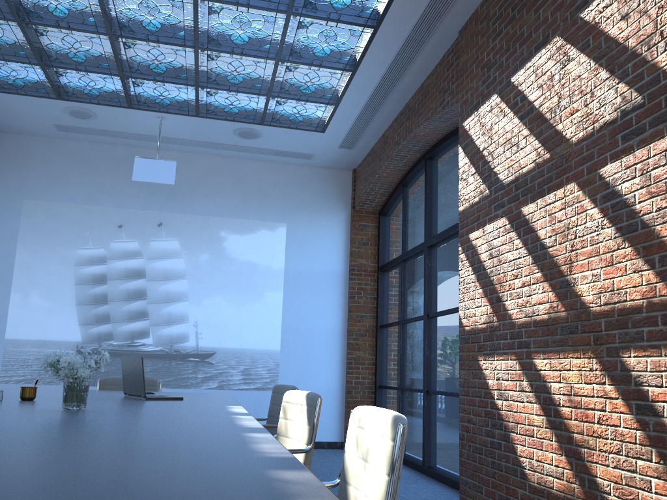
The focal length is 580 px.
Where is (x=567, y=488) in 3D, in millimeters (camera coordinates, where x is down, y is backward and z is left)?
(1167, -3124, -1268)

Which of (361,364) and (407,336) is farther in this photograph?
(361,364)

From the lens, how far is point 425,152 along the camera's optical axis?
6740mm

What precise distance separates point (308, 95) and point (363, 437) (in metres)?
5.07

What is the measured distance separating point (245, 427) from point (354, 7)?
12.5ft

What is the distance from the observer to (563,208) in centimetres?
335

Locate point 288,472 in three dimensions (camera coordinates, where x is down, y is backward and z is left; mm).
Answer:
(446, -1291, 100)

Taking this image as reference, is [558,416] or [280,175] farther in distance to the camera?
[280,175]

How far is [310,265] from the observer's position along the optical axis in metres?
8.23

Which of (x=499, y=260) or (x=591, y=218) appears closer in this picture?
(x=591, y=218)

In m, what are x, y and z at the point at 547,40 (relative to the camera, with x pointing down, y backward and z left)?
(-1.46, -3.64, -1.35)

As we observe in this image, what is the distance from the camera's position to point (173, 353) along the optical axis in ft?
25.0

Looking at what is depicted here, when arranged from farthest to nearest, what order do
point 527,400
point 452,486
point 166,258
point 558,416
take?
point 166,258, point 452,486, point 527,400, point 558,416

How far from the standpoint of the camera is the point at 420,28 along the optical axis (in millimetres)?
5028

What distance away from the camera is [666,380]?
252cm

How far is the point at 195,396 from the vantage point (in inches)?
176

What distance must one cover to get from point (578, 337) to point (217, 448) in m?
2.23

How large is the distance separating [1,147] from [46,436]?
279 inches

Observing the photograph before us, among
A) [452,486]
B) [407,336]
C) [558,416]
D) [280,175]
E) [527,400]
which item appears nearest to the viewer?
[558,416]

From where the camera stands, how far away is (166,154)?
803 centimetres

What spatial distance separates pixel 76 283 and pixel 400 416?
22.3 feet

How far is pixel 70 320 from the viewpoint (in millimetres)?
7413

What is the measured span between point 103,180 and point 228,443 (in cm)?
687
